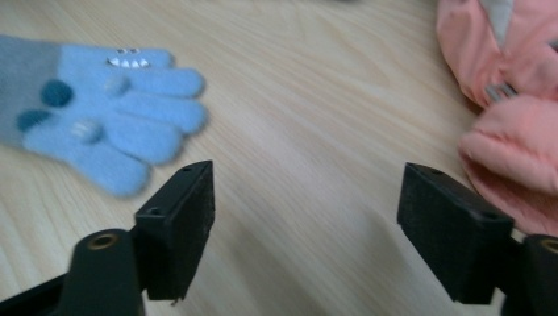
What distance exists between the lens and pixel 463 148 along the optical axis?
109mm

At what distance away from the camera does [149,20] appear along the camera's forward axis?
187mm

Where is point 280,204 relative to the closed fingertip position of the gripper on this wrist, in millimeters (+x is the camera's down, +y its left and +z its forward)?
(13, 8, 9)

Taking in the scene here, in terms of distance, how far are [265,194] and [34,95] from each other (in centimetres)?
12.5

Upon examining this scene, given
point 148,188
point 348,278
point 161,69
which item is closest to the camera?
point 348,278

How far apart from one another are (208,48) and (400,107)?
11.4 centimetres

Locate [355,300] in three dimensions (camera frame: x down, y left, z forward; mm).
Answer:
(51, -28, 102)

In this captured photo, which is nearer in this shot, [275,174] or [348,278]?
[348,278]

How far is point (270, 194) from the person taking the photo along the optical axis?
12.4 centimetres

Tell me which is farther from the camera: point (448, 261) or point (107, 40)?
point (107, 40)

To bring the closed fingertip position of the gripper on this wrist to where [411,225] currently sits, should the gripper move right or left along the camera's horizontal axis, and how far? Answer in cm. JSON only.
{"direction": "right", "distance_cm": 3.1}

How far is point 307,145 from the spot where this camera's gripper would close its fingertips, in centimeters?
2.6

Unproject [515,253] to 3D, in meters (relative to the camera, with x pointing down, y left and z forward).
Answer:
(0.020, -0.051, 0.061)

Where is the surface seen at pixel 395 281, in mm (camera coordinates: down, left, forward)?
(45, -43, 105)

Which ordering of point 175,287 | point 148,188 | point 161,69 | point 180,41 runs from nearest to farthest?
1. point 175,287
2. point 148,188
3. point 161,69
4. point 180,41

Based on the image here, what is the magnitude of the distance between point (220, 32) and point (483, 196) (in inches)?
6.48

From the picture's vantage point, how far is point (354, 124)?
14.0 cm

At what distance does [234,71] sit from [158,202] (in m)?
0.110

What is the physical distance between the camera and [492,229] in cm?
6.0

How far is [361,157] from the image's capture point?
5.14 inches

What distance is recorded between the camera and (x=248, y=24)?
180 mm

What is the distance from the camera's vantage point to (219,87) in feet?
0.509

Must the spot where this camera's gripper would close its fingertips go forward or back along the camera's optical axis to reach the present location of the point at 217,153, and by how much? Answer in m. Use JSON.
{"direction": "forward", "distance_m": 0.022}

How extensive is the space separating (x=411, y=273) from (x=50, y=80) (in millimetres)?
186

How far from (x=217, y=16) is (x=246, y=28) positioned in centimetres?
2.4

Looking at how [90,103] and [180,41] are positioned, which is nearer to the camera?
[90,103]

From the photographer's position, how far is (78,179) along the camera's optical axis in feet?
0.429
